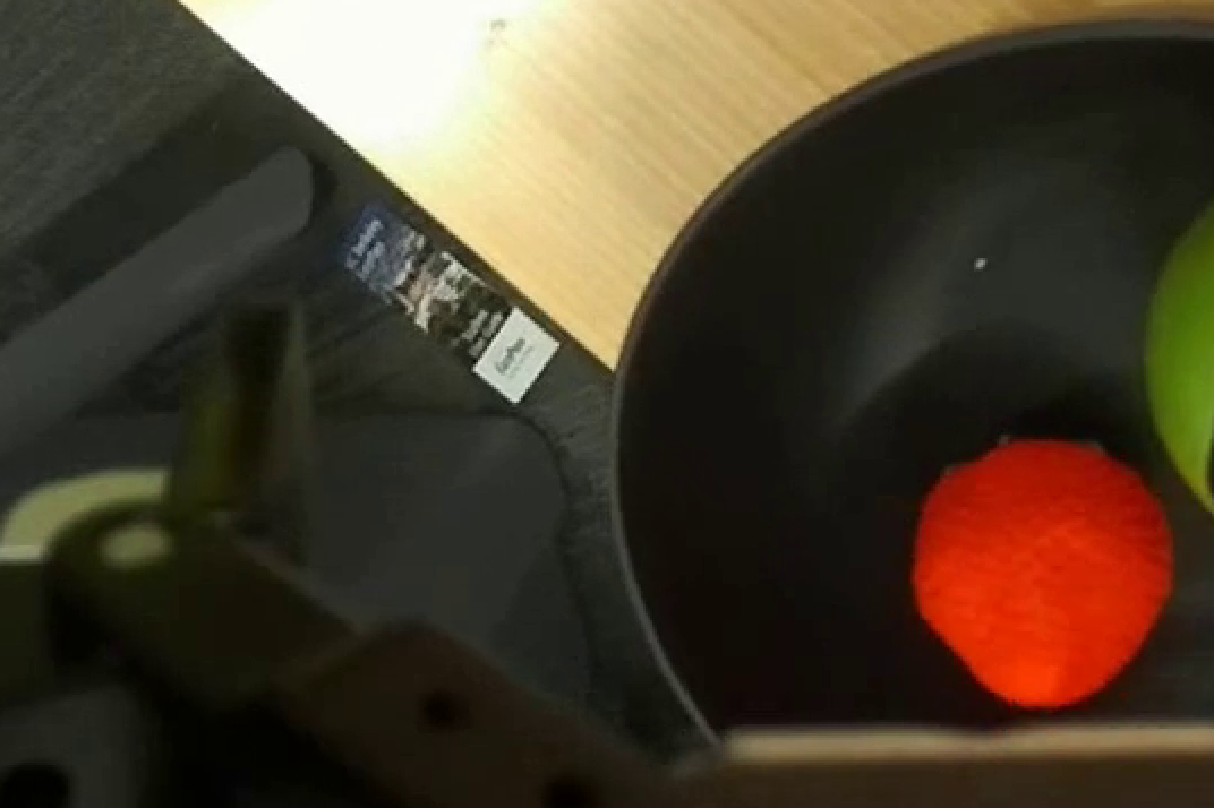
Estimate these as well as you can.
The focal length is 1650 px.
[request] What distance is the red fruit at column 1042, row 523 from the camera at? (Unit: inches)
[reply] 11.4
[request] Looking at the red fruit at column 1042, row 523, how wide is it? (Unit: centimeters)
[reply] 4.4
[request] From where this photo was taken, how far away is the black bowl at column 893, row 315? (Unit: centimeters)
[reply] 30.1
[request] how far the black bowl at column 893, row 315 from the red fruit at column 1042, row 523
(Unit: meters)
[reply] 0.045
